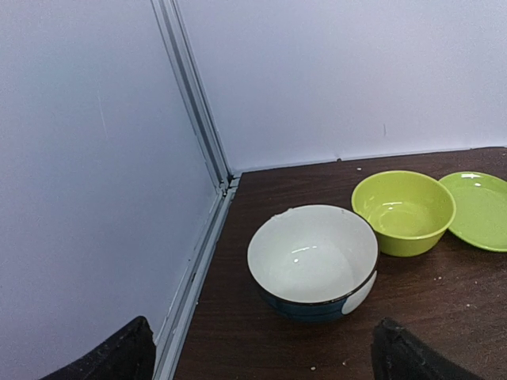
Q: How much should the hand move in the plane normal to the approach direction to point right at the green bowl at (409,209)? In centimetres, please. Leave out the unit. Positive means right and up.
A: [17.6, -4.4]
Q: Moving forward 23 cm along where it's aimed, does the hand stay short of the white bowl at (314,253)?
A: no
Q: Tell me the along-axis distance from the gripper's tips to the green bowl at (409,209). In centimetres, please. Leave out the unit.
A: 19.4
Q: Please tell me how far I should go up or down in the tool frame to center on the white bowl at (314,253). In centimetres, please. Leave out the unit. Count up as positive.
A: -7.0
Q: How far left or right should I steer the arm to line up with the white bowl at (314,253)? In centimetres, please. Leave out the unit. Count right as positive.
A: 5.1
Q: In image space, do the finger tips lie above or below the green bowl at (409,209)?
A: below
